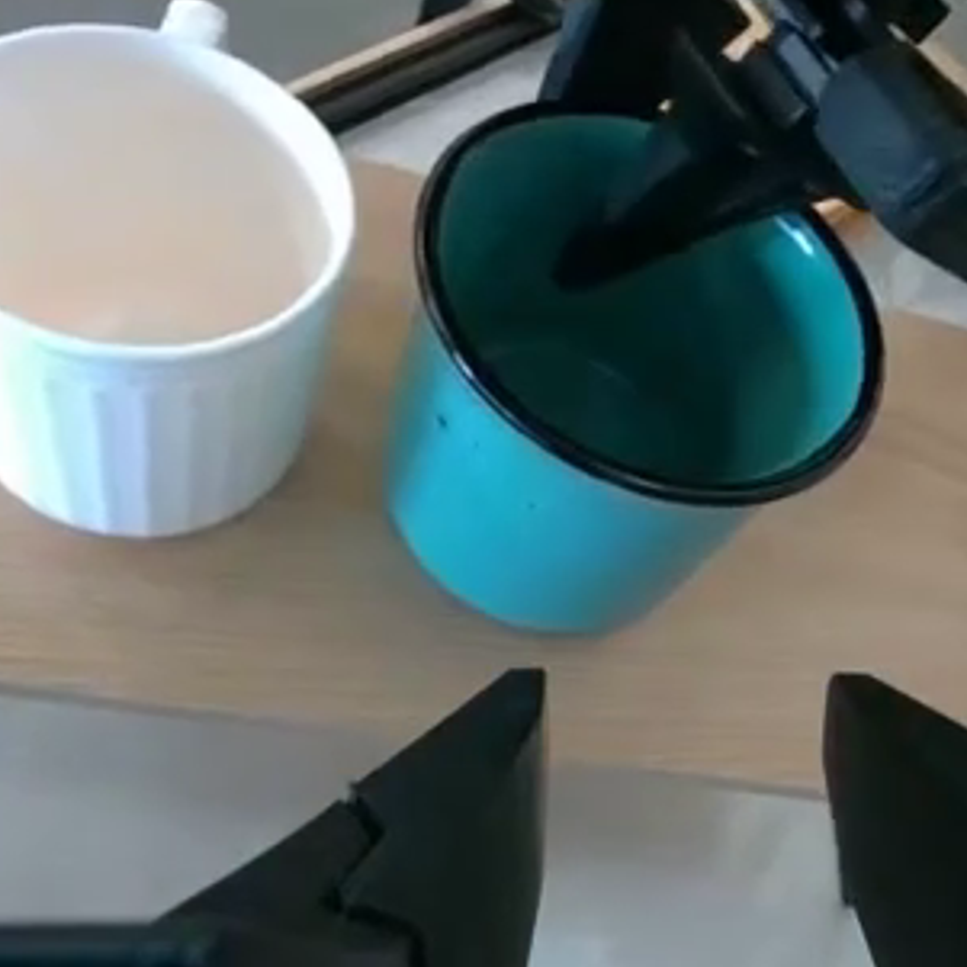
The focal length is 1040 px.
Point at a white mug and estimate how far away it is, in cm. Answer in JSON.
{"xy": [133, 268], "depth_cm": 25.3}
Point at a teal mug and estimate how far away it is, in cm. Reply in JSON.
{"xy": [637, 380], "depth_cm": 30.4}
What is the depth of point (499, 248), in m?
0.261
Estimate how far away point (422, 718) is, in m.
0.268
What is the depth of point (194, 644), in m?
0.256
